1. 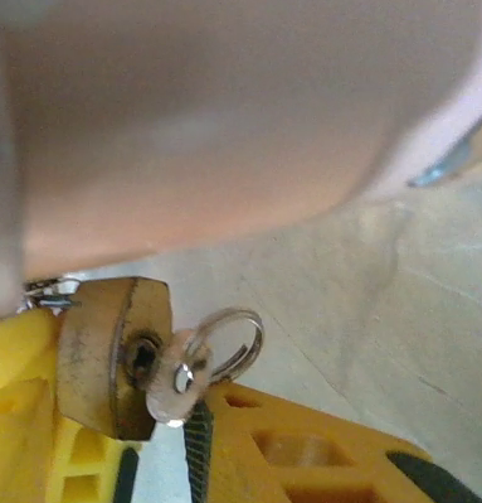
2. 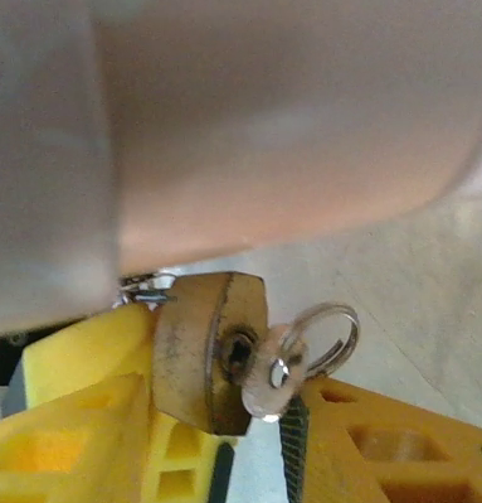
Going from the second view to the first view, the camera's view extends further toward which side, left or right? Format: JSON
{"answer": "right"}
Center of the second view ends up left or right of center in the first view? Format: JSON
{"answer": "left"}
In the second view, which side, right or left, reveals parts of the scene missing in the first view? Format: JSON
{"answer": "left"}
